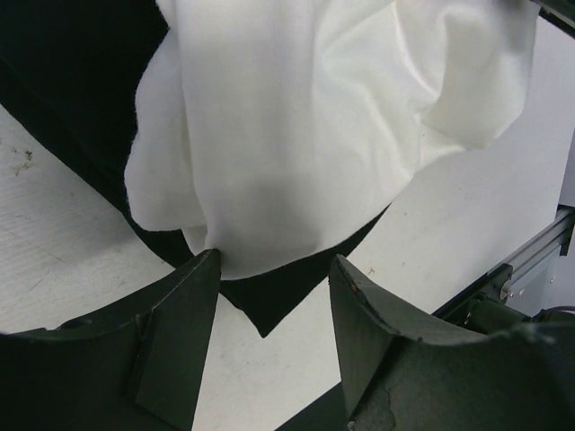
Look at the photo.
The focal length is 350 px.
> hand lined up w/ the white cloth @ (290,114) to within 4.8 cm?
No
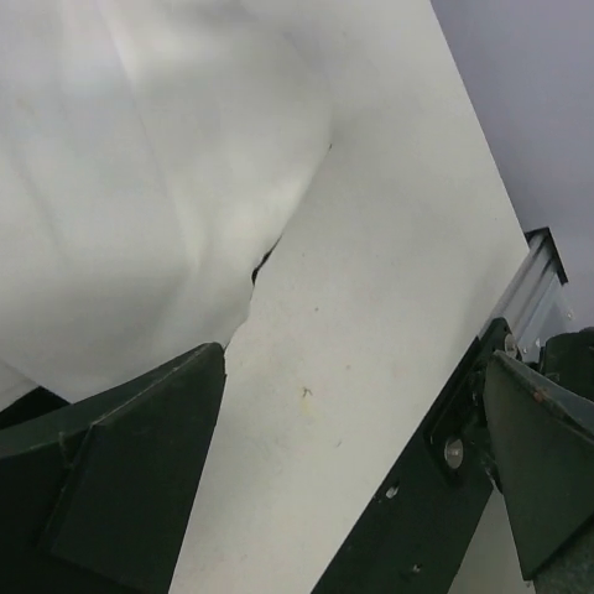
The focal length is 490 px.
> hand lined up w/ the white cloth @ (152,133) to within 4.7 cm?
No
